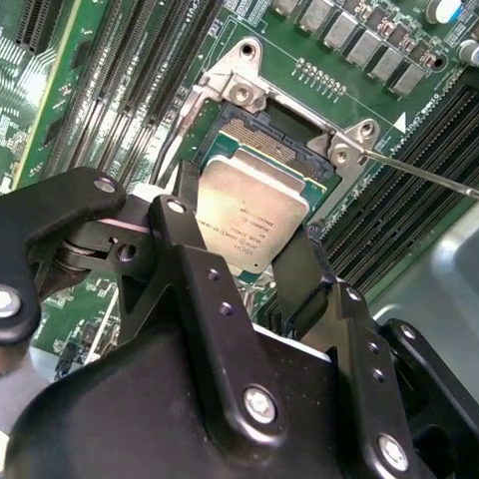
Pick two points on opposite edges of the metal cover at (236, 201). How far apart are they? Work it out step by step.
Real size ≈ 4.2 cm
Edges: (200, 177), (289, 238)
Apparent size = √((289 − 200)² + (238 − 177)²) = 108 px
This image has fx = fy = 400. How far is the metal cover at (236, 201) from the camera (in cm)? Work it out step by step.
Distance from the camera = focal length × real size / apparent size = 400 × 4.2 / 108 = 15.6 cm
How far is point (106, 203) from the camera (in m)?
0.10
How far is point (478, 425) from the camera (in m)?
0.09
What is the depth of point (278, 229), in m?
0.15
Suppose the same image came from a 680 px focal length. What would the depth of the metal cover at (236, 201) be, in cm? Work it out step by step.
Distance from the camera = focal length × real size / apparent size = 680 × 4.2 / 108 = 26.4 cm
